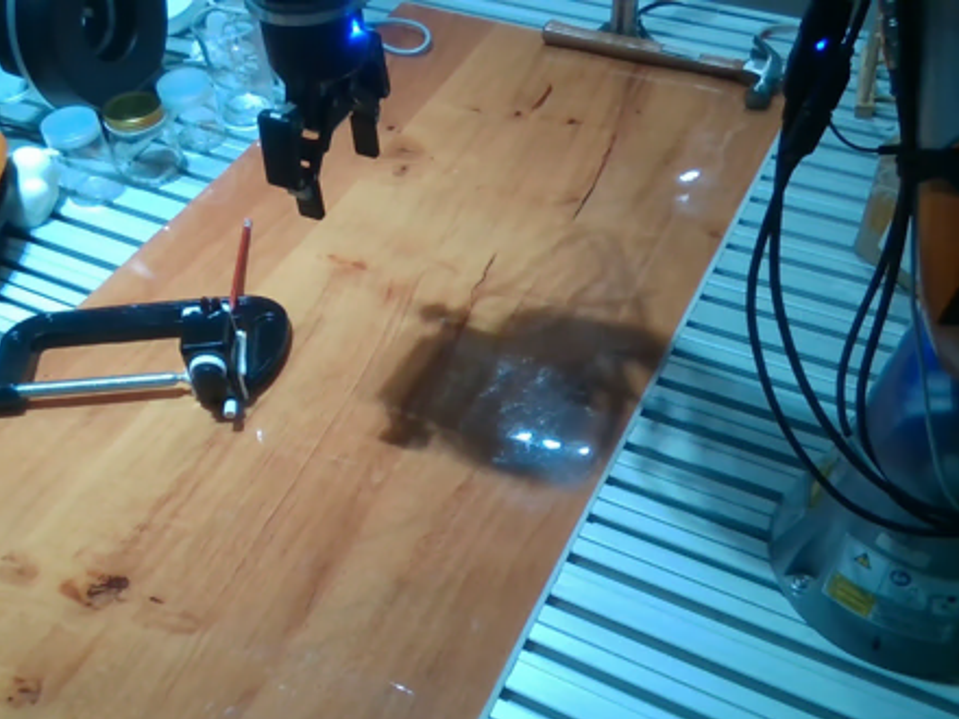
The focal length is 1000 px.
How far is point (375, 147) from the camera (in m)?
0.85
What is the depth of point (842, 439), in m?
0.72
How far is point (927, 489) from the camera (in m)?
0.67
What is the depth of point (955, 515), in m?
0.66
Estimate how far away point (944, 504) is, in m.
0.66
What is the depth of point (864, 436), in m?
0.70
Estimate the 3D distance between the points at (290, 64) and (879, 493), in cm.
51.4
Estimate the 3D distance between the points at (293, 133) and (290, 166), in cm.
2.5
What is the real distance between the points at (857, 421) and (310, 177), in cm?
44.3
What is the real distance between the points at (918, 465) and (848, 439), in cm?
5.7
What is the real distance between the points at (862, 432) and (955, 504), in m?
0.08
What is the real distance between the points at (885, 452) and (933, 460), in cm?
3.1
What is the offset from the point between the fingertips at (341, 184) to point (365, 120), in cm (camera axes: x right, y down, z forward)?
2.0, -5.2, -0.2
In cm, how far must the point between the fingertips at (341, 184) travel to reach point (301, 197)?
6.1
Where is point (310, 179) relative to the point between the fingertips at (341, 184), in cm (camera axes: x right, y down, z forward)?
-1.5, 1.1, -6.8
